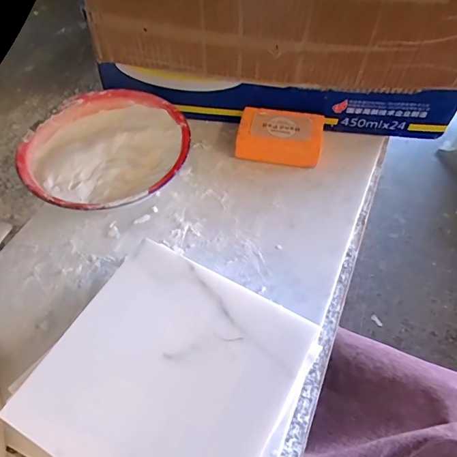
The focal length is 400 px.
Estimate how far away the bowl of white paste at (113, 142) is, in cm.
42.4
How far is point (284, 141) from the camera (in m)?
0.444
